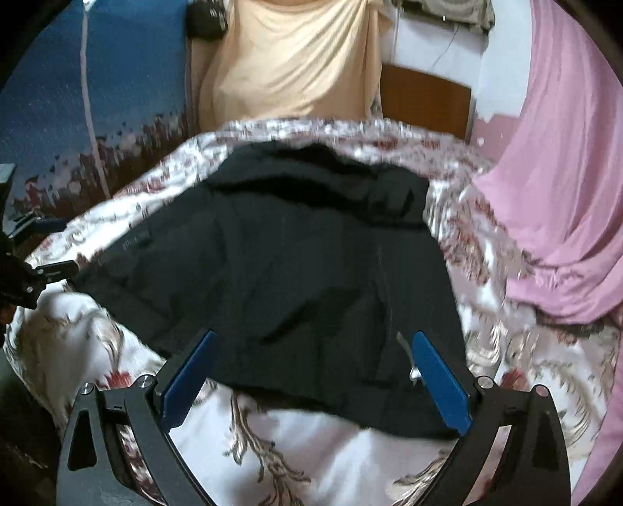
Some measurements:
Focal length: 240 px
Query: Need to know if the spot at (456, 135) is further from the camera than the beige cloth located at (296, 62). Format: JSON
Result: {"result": true}
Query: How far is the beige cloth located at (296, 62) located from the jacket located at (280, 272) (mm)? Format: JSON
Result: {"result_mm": 1501}
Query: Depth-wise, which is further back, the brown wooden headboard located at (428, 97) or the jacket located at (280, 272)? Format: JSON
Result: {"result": "brown wooden headboard"}
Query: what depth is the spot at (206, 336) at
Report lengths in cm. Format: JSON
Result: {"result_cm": 9.4}
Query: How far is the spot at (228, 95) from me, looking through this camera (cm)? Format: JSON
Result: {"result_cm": 112.4}
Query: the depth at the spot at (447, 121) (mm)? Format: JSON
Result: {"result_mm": 1308}
